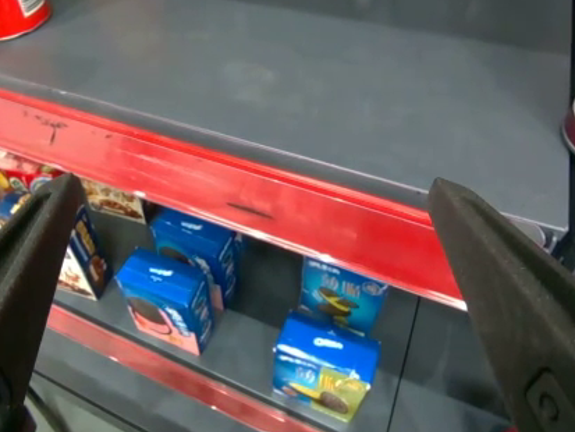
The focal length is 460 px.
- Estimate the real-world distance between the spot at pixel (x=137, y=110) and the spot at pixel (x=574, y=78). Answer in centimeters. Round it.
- 25cm
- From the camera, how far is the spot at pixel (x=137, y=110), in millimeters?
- 256mm
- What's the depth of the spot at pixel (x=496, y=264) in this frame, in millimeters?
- 98mm
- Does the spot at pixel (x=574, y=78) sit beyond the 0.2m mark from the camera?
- yes
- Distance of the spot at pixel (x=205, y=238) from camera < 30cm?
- no
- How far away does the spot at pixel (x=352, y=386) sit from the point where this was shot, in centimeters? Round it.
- 48cm
